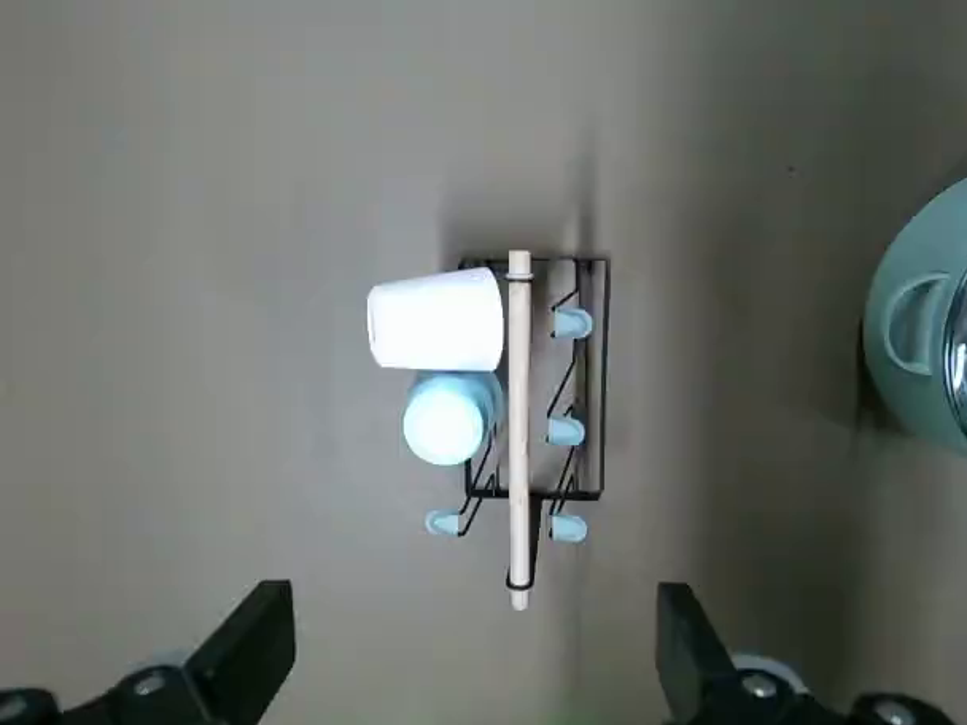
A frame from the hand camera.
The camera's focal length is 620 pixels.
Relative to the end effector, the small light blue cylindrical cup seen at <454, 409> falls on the left.
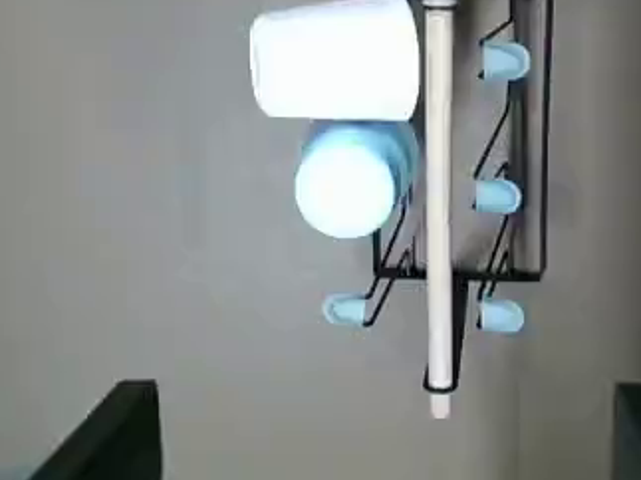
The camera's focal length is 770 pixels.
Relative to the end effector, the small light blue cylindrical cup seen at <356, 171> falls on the left.
